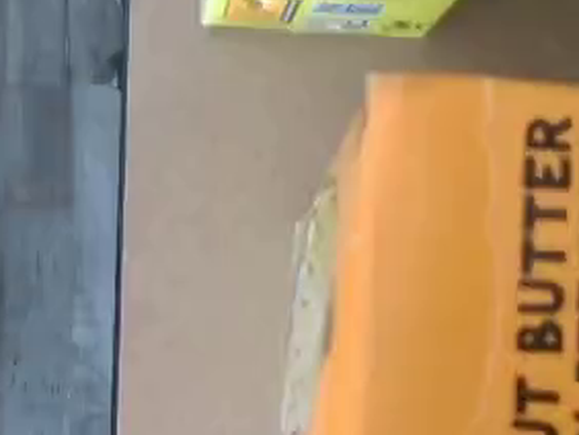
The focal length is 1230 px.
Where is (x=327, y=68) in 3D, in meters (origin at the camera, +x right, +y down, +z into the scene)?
(0.008, -0.032, 0.272)

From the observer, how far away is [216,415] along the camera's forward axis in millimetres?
262

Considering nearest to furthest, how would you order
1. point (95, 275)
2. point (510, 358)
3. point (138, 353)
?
point (510, 358), point (138, 353), point (95, 275)

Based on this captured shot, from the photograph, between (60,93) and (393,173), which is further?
(60,93)

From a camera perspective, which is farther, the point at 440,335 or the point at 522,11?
the point at 522,11

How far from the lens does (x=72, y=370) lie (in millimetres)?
972

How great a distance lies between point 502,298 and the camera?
0.387 feet

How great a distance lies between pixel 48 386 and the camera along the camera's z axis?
3.179 ft

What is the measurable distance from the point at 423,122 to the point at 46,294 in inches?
34.83

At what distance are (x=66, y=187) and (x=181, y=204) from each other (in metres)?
0.738

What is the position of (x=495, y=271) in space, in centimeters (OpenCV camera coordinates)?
(2.0, 0.5, 11.8)

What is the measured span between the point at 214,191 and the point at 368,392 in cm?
15.3

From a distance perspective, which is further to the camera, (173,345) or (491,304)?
(173,345)

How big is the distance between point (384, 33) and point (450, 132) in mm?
155

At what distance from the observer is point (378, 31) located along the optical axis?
270 millimetres

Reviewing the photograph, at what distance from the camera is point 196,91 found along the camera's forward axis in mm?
269

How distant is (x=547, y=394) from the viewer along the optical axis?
0.384 feet

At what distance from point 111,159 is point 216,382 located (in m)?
0.746

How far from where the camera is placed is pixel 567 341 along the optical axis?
11.8cm

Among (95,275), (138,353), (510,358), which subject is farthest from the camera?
(95,275)

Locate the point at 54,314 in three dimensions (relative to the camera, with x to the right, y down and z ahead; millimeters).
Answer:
(-188, 78, 976)

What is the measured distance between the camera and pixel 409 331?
0.388 ft

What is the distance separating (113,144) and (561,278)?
894 mm
